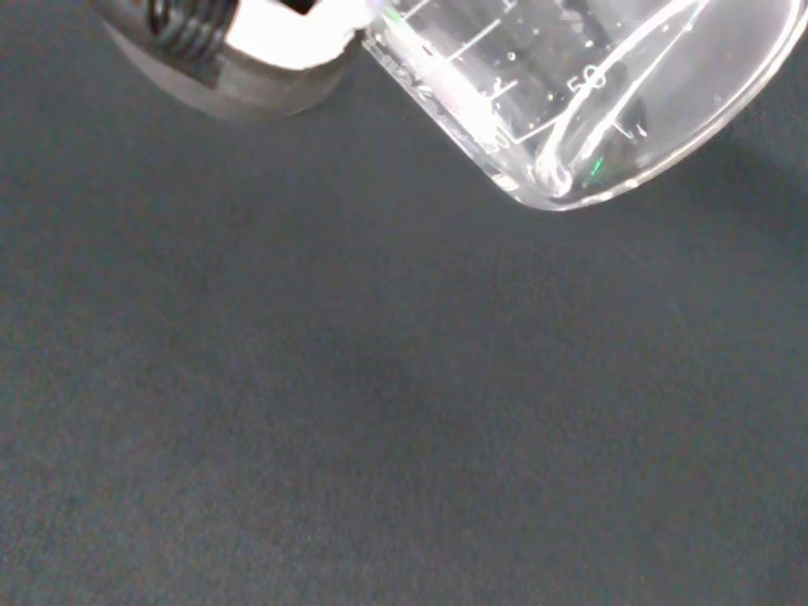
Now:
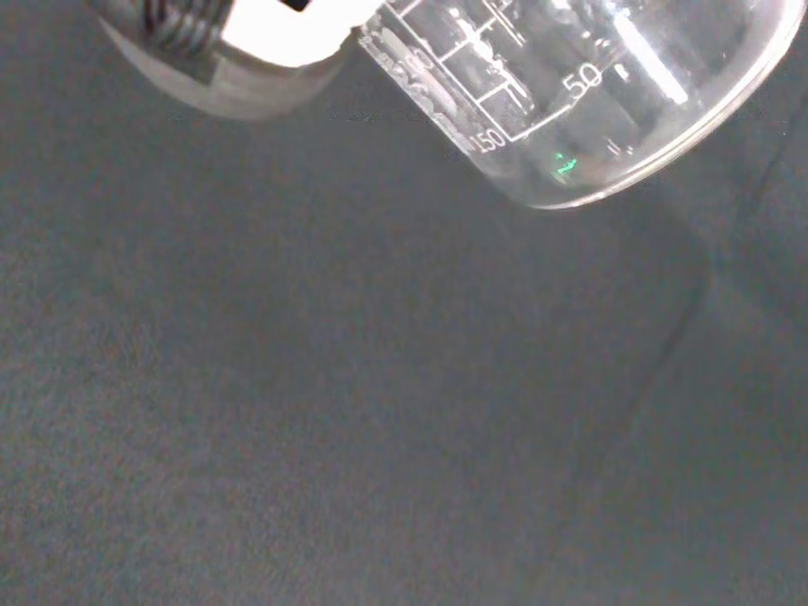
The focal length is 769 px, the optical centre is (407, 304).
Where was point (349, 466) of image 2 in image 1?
[491, 545]
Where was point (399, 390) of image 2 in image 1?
[539, 451]
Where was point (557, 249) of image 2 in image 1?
[709, 272]
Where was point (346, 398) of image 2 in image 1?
[477, 463]
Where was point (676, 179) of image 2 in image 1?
out of view
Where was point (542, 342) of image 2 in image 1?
[710, 384]
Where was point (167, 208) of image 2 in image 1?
[263, 275]
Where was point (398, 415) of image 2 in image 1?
[542, 482]
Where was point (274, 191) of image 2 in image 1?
[370, 245]
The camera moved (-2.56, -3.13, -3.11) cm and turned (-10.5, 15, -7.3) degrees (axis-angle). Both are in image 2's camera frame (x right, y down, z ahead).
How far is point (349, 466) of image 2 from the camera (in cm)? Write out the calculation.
Same point in image 1: (491, 545)
Lens distortion: small
Corrected for the turn = (491, 545) rotated by (10.5, -15, 7.3) degrees = (267, 394)
Parallax in x = 267 - 349 = -82 px
Pixels from centre = 267 - 407 = -140 px
Depth = (focal length * move right - pixels from centre * move ahead) / parallax = (769 * (-2.56) - (-140) * (-3.11)) / (-82) = (-1968.64 - 435.4) / (-82) = -2404.04 / (-82) = 29.3 cm
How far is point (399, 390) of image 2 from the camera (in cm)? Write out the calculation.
Same point in image 1: (539, 451)
Lens distortion: small
Corrected for the turn = (539, 451) rotated by (10.5, -15, 7.3) degrees = (325, 310)
Parallax in y = 310 - 390 = -80 px
Pixels from centre = 310 - 304 = 6 px
Depth = (focal length * move down - pixels from centre * move ahead) / parallax = (769 * (-3.13) - 6 * (-3.11)) / (-80) = (-2406.97 - (-18.66)) / (-80) = -2388.31 / (-80) = 29.9 cm
